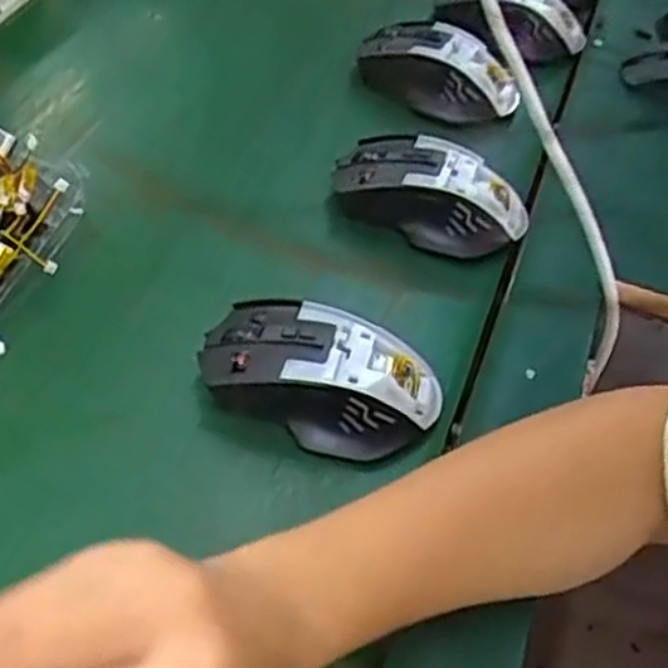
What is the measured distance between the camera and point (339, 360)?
408mm

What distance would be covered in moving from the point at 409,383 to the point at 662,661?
912 mm

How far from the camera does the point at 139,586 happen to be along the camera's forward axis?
9.07 inches

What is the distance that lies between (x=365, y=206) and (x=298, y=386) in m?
0.157

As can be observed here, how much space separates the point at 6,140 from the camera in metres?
0.502

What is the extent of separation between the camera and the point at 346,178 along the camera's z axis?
524 mm

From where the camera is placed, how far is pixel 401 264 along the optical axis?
0.521 m

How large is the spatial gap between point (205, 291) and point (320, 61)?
73.8 centimetres

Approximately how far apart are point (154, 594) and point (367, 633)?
0.106 m

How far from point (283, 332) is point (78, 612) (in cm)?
21.1

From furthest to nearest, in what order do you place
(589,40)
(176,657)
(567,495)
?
(589,40), (567,495), (176,657)

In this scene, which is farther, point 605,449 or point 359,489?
point 359,489

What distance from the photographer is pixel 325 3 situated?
97.9 cm

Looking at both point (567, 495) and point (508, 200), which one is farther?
point (508, 200)

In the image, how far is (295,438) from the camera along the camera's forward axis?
1.362 feet

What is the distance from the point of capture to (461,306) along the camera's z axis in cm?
51.8

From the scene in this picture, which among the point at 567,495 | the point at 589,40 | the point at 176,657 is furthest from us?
the point at 589,40

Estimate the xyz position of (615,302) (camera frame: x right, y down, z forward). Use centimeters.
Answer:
(16.0, -1.8, 50.7)

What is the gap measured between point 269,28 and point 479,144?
630mm

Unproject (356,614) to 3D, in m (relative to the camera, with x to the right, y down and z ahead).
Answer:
(0.008, 0.099, 0.309)

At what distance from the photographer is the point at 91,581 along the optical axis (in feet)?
0.752

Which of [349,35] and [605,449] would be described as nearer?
[605,449]

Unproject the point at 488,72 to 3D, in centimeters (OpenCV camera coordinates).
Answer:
(10.4, -17.6, 59.5)
